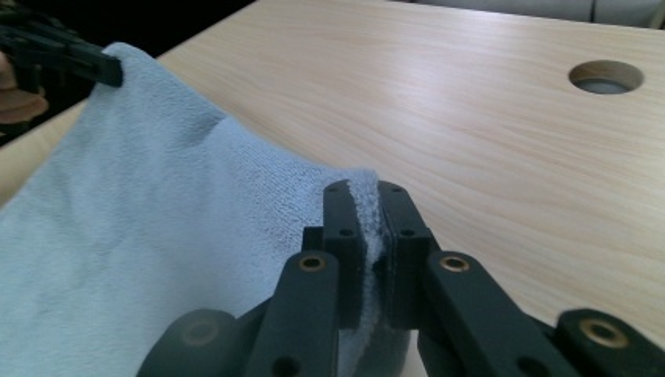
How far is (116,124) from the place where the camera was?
11.15 inches

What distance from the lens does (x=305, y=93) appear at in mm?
358

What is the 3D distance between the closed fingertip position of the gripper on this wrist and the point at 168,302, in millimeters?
155

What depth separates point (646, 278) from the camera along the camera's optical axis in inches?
6.71

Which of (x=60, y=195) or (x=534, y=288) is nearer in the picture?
(x=534, y=288)

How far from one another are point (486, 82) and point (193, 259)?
0.28 metres

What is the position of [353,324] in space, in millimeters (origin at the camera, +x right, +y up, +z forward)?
(5, -32, 81)

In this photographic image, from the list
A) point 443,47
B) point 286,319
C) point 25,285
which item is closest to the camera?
point 286,319

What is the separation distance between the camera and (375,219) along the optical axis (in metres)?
0.10

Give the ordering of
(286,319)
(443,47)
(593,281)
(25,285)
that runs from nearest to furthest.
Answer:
(286,319)
(593,281)
(25,285)
(443,47)

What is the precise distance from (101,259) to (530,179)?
0.30 meters

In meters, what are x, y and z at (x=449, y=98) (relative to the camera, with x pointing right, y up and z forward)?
(0.104, 0.079, 0.301)

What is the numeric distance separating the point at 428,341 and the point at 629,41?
1.191ft

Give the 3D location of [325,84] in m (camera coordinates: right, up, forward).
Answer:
(-0.007, 0.110, 0.362)

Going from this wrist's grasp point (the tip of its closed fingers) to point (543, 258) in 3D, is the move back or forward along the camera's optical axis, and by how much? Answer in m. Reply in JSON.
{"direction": "forward", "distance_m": 0.076}

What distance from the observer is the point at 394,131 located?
28.7 centimetres

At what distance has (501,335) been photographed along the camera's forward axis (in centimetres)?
5.0

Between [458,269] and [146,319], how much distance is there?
0.20m

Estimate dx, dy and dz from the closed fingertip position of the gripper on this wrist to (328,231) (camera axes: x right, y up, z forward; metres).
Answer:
(-0.010, -0.004, -0.033)

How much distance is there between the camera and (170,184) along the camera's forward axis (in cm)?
26.3

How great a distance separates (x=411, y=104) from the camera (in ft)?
1.01

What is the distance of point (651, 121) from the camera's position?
9.19 inches

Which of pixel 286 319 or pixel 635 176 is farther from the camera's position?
pixel 635 176

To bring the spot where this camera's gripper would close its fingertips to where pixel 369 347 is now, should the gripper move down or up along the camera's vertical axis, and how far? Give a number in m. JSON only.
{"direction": "down", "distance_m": 0.037}

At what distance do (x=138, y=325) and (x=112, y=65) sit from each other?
205 millimetres

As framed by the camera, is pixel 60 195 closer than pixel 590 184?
No

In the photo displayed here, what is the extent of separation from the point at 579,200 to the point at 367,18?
35.1 centimetres
